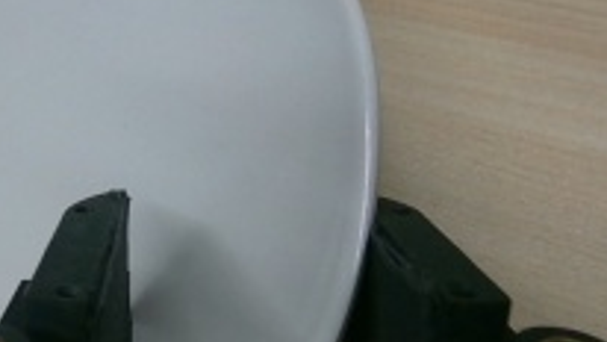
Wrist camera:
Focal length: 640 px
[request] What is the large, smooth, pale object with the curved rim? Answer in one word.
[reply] Plate
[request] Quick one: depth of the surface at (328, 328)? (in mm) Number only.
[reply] 89
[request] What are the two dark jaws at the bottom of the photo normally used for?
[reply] Gripping and holding objects
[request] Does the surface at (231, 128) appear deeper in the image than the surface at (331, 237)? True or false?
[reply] True.
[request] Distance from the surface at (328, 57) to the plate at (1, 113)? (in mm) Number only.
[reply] 93
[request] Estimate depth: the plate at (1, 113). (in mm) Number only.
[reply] 154
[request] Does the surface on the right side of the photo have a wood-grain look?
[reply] Yes, it has a wood-grain look.
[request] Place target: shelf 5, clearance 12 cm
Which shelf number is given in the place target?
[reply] Shelf 5
